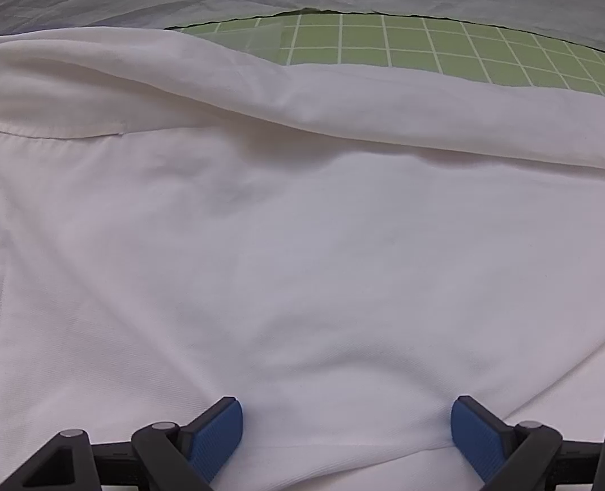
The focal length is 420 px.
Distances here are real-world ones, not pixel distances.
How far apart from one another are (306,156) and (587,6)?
1.246 ft

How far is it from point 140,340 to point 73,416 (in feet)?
0.138

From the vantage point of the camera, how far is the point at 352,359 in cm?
14.3

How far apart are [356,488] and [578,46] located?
0.449 meters

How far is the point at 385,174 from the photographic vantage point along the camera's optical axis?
19.0 centimetres

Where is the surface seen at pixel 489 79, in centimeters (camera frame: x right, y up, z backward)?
(13.8, 13.3, -28.6)

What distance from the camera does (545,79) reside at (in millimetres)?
290

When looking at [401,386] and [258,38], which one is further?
[258,38]

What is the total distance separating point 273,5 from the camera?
1.202ft

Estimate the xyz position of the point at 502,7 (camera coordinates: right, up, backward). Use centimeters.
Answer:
(18.9, 25.0, -34.6)

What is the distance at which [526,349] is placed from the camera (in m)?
0.140

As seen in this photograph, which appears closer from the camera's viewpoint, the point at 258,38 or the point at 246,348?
the point at 246,348

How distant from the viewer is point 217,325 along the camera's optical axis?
154mm

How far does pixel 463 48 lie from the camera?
31.5cm

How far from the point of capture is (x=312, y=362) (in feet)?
0.473

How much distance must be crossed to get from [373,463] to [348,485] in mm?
11

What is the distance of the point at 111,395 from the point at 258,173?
0.115 meters

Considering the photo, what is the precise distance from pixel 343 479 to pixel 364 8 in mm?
387

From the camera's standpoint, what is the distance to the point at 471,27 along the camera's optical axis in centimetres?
34.2

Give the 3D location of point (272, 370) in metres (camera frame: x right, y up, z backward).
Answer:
(-0.011, -0.043, -0.144)
